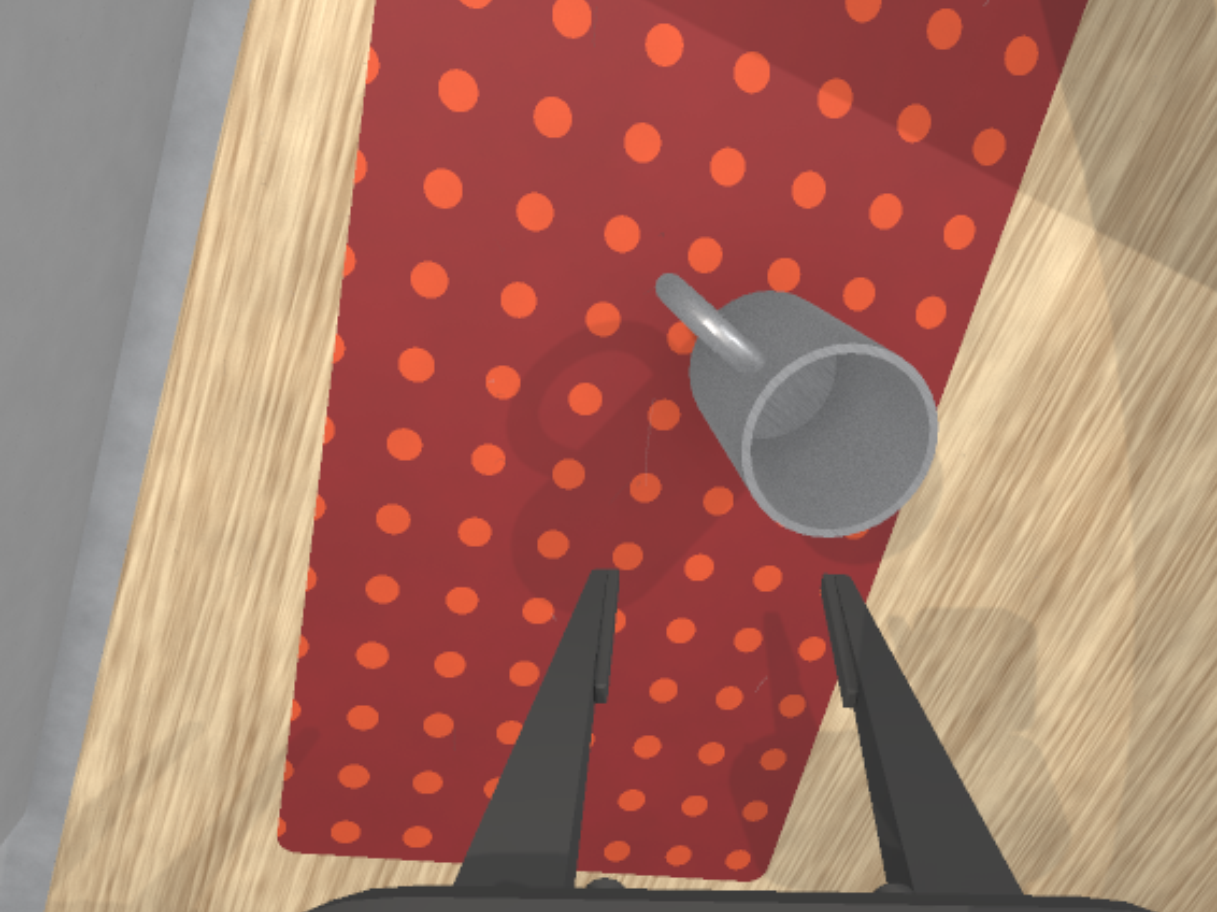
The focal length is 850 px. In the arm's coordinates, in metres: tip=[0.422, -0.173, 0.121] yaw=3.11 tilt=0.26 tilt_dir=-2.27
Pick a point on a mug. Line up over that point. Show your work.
Mug: pixel (818, 420)
Where the gripper would land: (627, 360)
Gap right in the picture ≈ 0.080 m
Gap up in the picture ≈ -0.024 m
Picture right, in the arm's axes = (cos(yaw), sin(yaw)) = (cos(3.11), sin(3.11)) = (-1.000, 0.032)
Picture up, in the arm's axes = (-sin(yaw), cos(yaw)) = (-0.032, -1.000)
Move = gap right · picture right + gap up · picture up = 0.080 · (-1.000, 0.032) + (-0.024) · (-0.032, -1.000) = (-0.079, 0.027) m
Goal = tip + move = (0.422, -0.173) + (-0.079, 0.027) = (0.343, -0.146) m
Distance to move = √((-0.079)² + 0.027²) = 0.083 m
Lined up before the move (within 0.02 m)? 0.083 ≥ 0.02, so no
